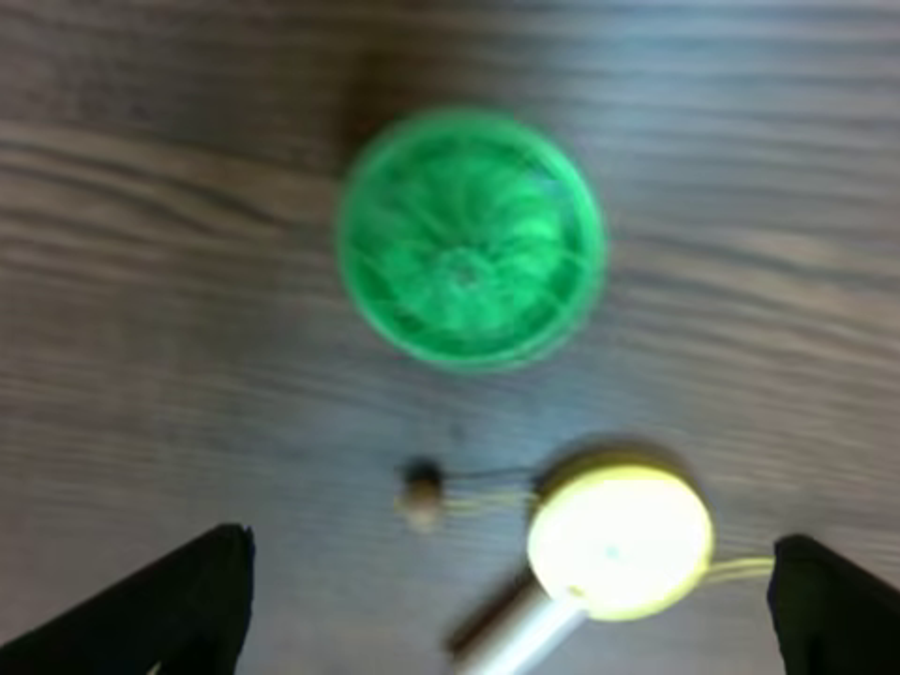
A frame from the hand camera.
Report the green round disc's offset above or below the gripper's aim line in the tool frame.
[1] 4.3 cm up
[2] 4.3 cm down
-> 1
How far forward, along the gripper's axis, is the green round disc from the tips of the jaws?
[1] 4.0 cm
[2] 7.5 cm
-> 1
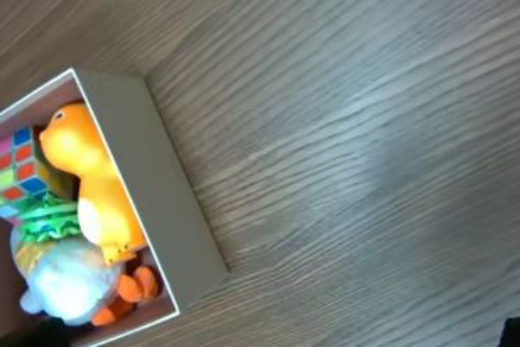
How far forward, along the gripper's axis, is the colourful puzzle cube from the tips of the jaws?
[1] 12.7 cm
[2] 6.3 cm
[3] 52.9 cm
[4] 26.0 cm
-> 4
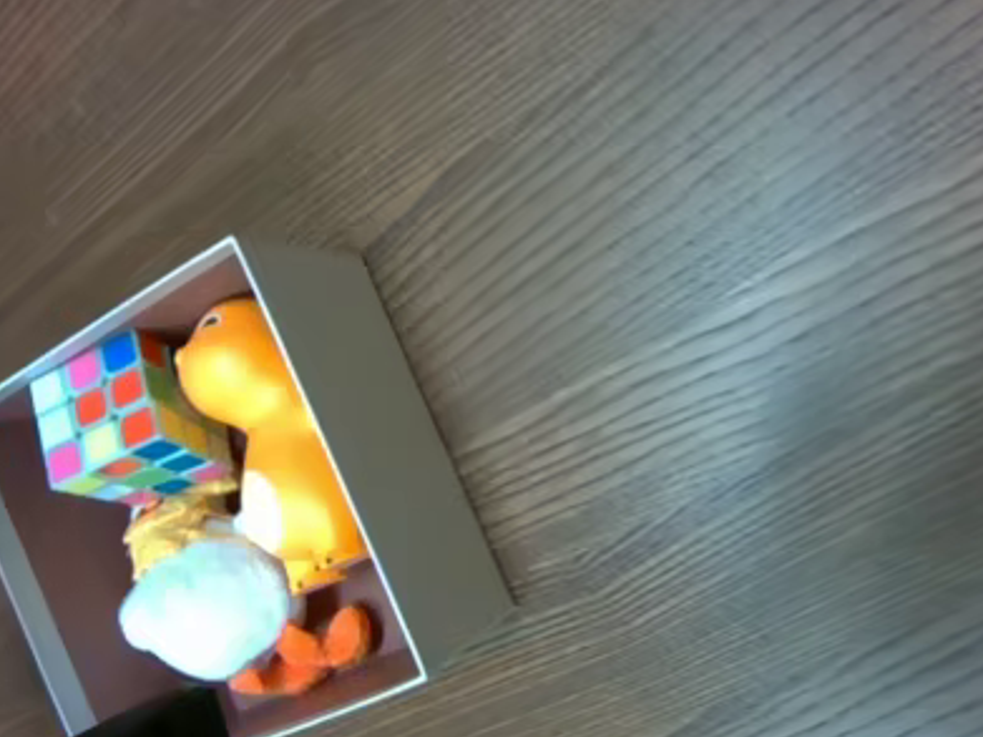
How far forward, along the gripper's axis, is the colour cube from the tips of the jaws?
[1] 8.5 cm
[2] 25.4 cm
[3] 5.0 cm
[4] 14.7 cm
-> 2
